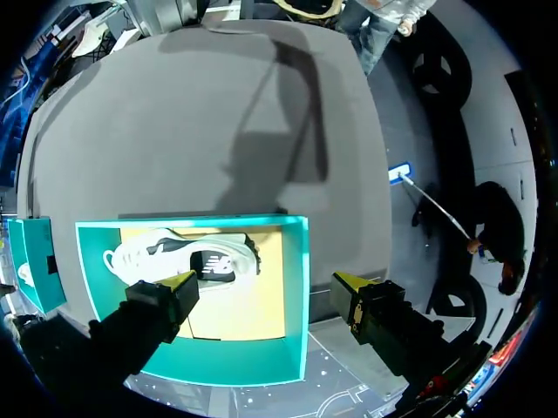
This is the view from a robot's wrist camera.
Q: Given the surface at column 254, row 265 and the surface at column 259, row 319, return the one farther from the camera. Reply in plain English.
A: the surface at column 259, row 319
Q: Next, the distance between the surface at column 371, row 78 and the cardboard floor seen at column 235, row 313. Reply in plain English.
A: Estimated: 2059 millimetres.
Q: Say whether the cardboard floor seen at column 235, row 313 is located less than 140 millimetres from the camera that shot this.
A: No.
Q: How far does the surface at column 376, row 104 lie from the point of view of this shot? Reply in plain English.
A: I'd estimate 1278 millimetres.
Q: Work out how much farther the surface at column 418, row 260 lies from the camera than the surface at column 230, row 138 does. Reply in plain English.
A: Around 997 millimetres, I think.
